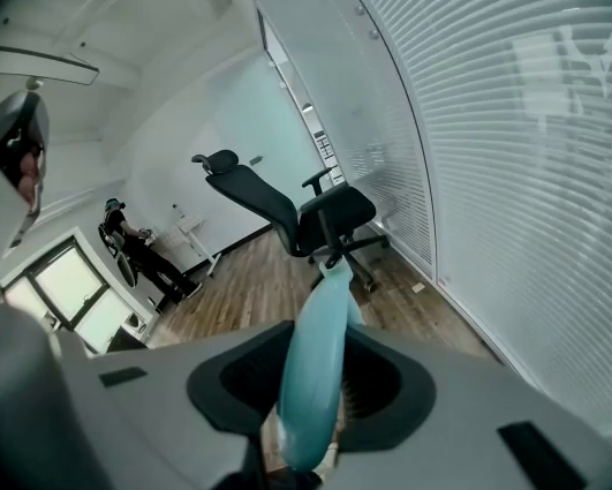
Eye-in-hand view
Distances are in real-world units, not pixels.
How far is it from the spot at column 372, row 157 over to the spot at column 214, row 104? About 2341 mm apart.
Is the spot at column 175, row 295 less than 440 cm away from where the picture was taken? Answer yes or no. Yes
